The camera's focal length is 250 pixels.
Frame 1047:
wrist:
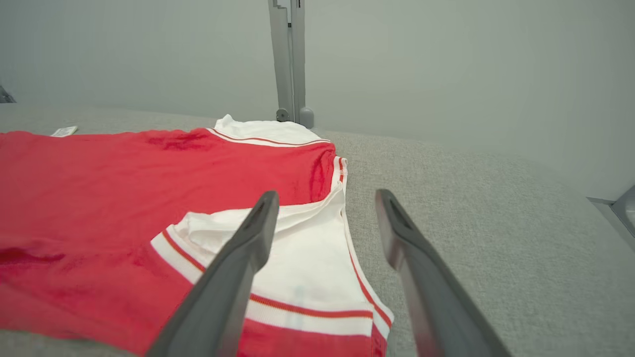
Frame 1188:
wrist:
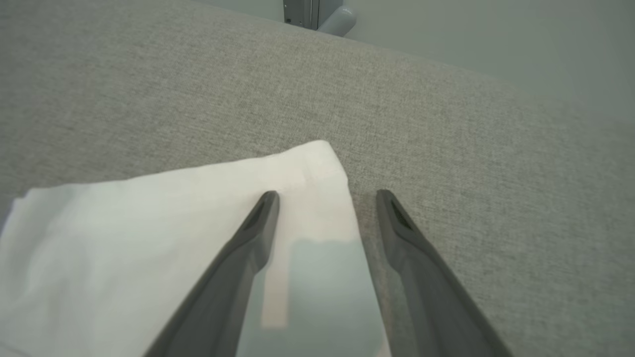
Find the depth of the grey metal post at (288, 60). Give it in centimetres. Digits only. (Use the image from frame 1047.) 58.4
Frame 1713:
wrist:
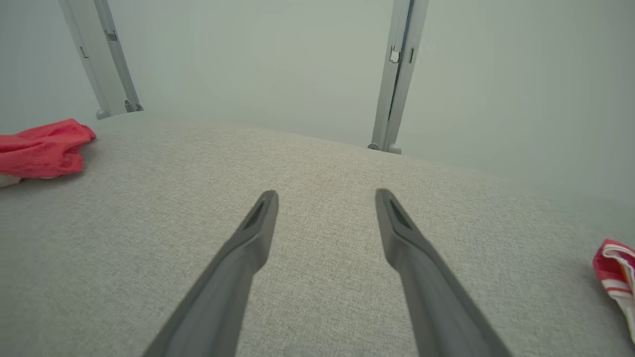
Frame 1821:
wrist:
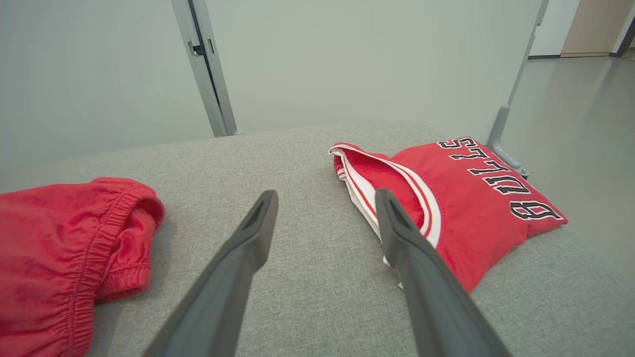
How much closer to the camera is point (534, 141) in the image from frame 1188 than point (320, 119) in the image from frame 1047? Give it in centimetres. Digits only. 53.0
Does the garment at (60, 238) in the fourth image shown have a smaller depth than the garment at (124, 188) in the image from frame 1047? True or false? True
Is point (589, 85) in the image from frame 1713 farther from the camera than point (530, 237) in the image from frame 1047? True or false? True
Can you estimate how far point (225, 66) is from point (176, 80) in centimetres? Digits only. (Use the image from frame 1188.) 2.9
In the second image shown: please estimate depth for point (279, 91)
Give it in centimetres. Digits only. 14.1
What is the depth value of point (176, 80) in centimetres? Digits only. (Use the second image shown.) 13.8
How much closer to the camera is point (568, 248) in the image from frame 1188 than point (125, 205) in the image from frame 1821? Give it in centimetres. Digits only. 7.6
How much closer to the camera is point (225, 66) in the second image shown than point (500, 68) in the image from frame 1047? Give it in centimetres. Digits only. 37.2
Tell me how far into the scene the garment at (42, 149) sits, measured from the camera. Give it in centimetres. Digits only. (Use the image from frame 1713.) 28.2
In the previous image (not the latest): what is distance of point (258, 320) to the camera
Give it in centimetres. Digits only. 17.7
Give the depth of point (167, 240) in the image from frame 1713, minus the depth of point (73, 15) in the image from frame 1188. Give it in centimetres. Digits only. 8.0
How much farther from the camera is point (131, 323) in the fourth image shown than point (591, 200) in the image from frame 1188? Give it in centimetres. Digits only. 3.8
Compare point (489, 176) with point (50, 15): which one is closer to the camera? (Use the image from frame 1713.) point (489, 176)
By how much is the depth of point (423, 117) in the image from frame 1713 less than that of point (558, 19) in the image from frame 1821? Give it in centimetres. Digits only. 239.8
